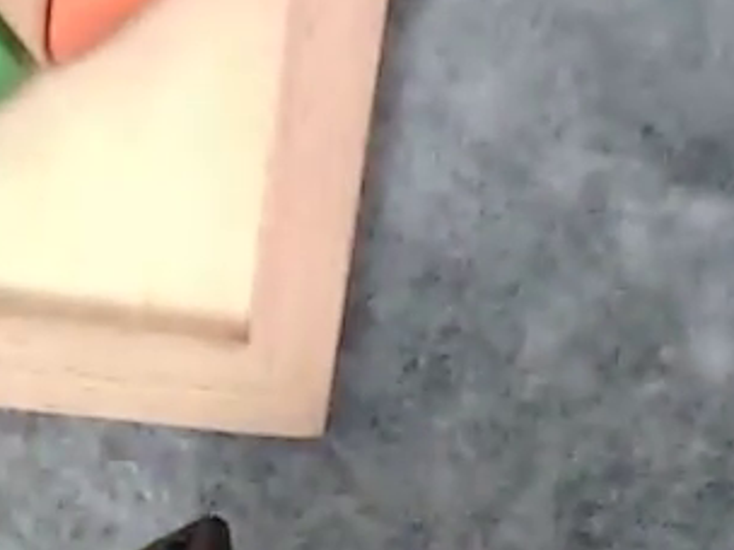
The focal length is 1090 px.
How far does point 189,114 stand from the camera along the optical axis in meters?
0.127

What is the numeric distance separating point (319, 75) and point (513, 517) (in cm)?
6.0

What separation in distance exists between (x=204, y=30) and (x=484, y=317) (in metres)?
0.048

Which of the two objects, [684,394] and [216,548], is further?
[684,394]

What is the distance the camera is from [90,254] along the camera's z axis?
12.6 centimetres

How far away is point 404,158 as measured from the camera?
13.4cm

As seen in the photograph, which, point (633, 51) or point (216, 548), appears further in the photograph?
point (633, 51)

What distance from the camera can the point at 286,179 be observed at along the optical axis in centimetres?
12.4

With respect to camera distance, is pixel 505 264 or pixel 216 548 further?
pixel 505 264

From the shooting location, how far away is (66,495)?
128 millimetres

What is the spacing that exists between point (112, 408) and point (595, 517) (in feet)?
0.207

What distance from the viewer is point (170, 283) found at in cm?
12.7

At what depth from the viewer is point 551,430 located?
0.452ft

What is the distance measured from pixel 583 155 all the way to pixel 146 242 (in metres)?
0.054

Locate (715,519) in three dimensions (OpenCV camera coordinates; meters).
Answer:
(0.046, 0.032, 0.142)

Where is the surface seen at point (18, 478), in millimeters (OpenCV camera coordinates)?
(-42, 24, 127)

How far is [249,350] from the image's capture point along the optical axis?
0.404ft

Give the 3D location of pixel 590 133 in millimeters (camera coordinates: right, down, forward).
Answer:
(27, -17, 137)

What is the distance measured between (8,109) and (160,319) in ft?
0.095

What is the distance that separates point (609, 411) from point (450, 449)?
0.021 m

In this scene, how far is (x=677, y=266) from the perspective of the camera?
139mm
